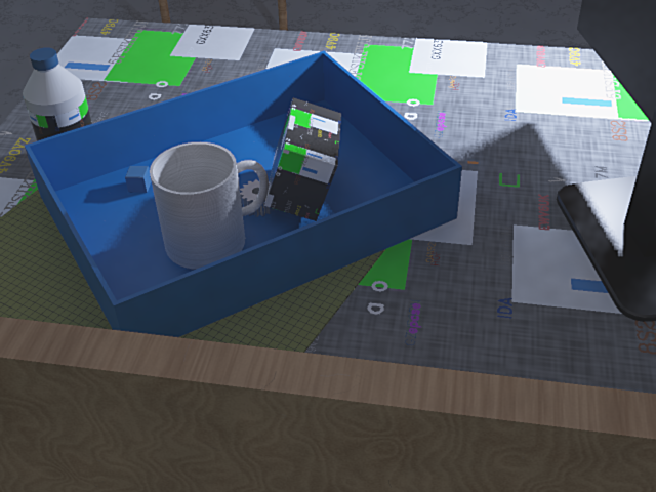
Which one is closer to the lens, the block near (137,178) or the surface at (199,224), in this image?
surface at (199,224)
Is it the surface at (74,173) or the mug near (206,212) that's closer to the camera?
mug near (206,212)
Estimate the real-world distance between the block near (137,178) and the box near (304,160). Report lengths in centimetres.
22.7
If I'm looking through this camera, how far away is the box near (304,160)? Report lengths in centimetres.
90.8
